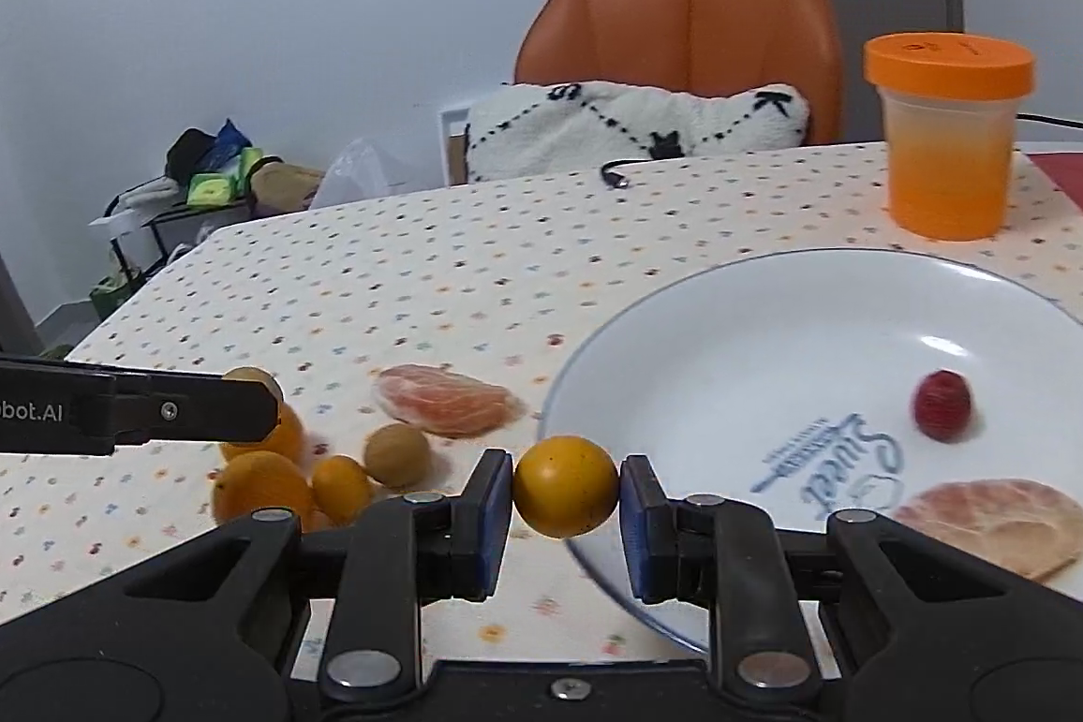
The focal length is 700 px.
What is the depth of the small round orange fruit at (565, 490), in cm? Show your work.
Real size ≈ 2.0 cm
Edge pixels: (565, 436), (565, 538)
Size in pixels = 538 − 436 = 102 px
Distance from the camera = focal length × real size / size in pixels = 700 × 2.0 / 102 = 13.7 cm
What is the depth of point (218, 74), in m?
1.802
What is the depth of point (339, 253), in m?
0.502
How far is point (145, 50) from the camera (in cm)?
177.3
